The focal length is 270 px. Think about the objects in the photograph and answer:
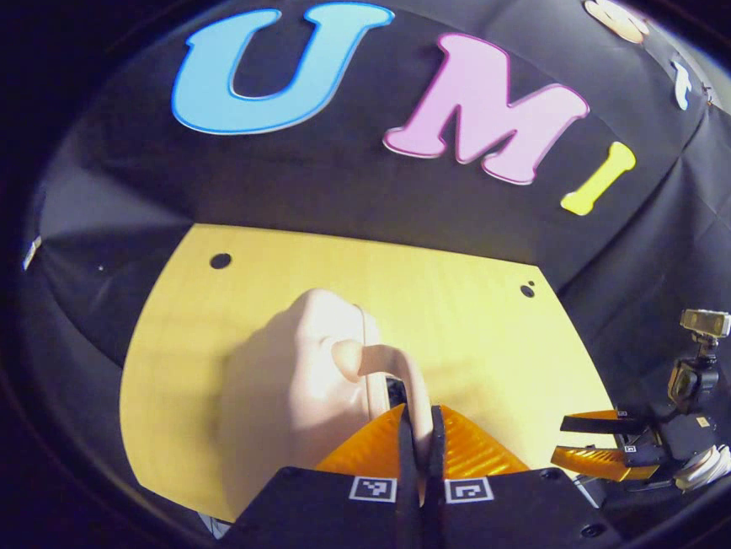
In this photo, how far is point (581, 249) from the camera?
0.62 metres

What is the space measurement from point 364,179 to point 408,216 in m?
0.15

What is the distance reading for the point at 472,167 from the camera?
496mm

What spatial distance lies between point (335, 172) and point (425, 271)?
362mm

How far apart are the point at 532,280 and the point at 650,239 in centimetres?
44.0

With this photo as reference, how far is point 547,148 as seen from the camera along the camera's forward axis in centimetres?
43.4

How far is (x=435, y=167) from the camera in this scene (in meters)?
0.50

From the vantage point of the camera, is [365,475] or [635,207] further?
[635,207]

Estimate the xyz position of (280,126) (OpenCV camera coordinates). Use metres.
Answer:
(-0.166, -0.293, 0.394)

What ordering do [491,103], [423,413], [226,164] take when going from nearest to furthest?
[423,413]
[491,103]
[226,164]

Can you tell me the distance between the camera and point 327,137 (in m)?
0.44

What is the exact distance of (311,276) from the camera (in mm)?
603

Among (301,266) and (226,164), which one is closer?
(226,164)

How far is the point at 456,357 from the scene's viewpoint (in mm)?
514

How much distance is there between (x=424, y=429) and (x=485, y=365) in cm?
48.9

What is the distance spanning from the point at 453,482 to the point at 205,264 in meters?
0.67

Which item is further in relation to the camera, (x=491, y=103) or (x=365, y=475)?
(x=491, y=103)

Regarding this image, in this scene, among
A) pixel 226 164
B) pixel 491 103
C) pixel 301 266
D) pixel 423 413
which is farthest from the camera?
pixel 301 266

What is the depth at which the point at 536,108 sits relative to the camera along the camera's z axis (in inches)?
14.06

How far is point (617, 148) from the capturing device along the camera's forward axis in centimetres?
37.3

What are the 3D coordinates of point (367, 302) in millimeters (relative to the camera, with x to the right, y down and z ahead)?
(4, 68, 581)

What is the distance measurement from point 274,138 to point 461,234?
525 millimetres

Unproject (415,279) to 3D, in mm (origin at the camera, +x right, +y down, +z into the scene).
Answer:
(124, 14, 659)
